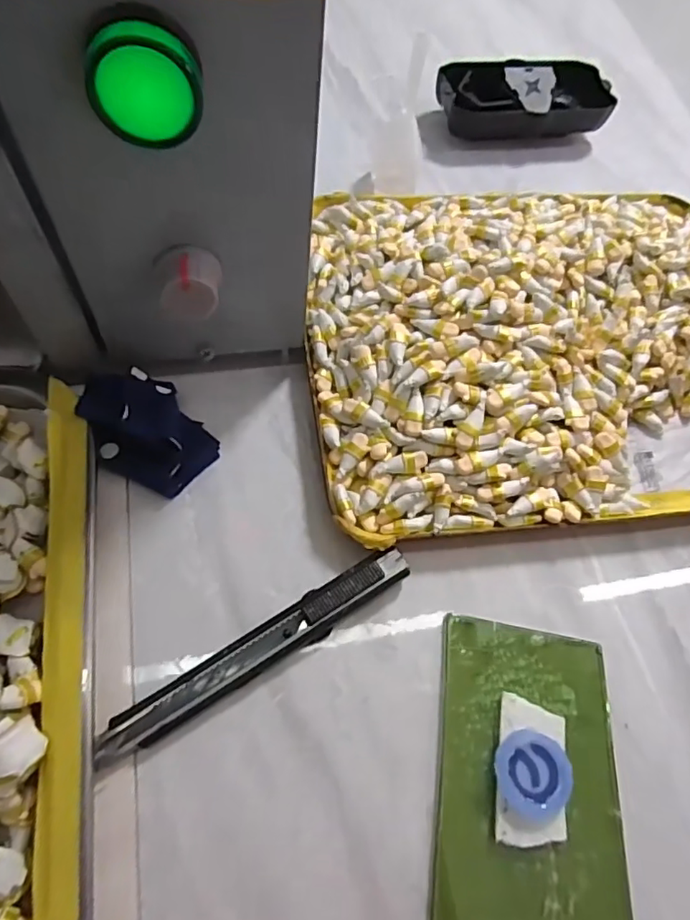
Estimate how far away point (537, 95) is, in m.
0.348
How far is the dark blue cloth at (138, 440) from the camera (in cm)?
24.0
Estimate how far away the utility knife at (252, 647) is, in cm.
21.3
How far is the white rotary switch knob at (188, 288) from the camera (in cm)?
20.2
